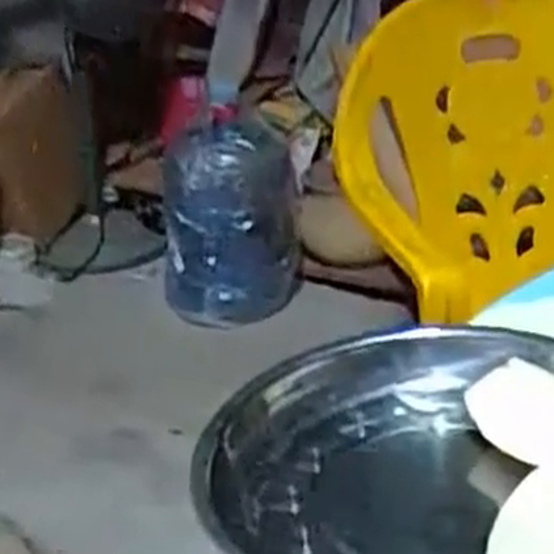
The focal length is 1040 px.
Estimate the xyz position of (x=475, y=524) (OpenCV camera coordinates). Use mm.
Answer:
(75, 93, 391)

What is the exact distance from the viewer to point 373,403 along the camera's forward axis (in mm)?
474

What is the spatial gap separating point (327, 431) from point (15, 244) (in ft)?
7.61

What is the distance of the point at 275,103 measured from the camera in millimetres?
2641

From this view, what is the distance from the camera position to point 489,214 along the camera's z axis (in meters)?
1.64

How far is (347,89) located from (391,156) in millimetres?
128

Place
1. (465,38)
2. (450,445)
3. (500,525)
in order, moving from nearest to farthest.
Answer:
(500,525)
(450,445)
(465,38)

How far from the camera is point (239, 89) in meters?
2.79

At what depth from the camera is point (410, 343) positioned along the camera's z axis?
47.9 cm

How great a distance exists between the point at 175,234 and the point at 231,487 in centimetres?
218.9

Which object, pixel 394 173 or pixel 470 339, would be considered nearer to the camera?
pixel 470 339

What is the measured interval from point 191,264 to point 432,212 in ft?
3.32

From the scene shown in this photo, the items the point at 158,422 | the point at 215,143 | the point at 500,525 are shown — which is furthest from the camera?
the point at 215,143

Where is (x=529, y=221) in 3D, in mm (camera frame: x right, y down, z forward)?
(399, -88, 1626)

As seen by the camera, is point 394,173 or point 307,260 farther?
point 307,260

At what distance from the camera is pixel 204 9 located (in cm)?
285.7

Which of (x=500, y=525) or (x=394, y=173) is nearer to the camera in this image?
(x=500, y=525)

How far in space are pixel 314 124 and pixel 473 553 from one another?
2364mm

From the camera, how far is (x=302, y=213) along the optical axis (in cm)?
259.9

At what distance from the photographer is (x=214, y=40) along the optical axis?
9.455 ft

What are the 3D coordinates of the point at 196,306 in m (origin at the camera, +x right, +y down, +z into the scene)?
(-0.194, 0.071, 2.539)

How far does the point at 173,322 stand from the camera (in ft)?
8.32

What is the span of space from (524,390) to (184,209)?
6.974 feet
